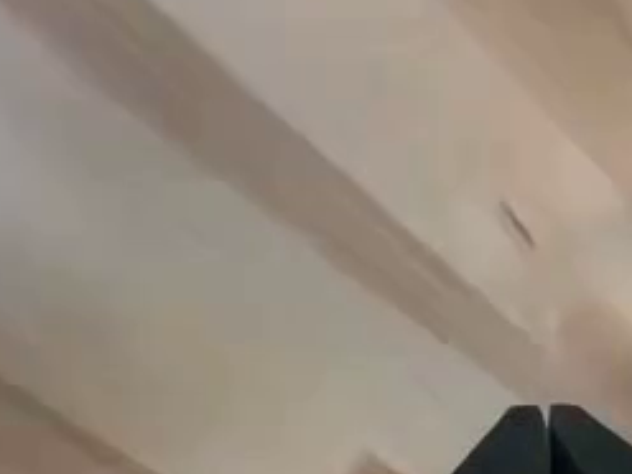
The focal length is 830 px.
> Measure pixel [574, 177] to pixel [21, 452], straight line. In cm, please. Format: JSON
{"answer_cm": 13.2}
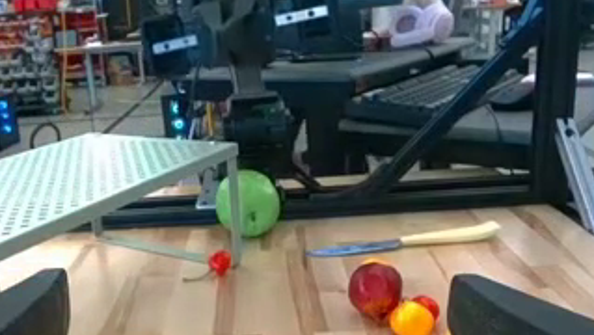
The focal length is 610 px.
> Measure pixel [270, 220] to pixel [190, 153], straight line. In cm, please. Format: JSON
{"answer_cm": 20.8}
